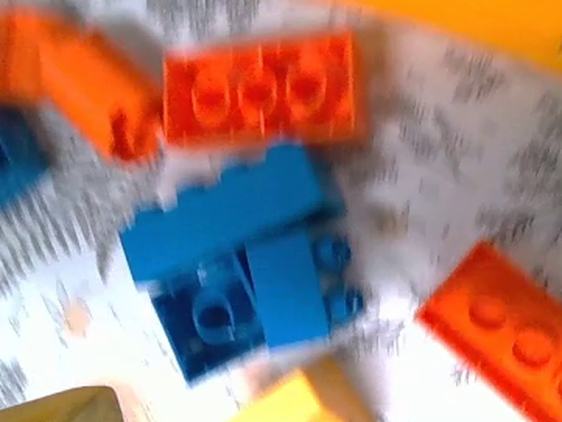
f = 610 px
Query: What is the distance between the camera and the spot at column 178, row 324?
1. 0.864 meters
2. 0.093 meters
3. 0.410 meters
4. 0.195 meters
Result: 4
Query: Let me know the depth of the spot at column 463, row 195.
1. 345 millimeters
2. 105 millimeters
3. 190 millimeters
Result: 3
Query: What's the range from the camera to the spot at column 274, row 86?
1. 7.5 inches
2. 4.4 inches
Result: 1
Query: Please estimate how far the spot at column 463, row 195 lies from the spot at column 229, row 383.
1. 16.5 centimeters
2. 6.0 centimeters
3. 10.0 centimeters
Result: 3
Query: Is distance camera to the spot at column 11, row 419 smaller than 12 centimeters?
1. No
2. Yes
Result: 2
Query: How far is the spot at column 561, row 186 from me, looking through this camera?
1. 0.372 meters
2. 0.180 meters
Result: 2
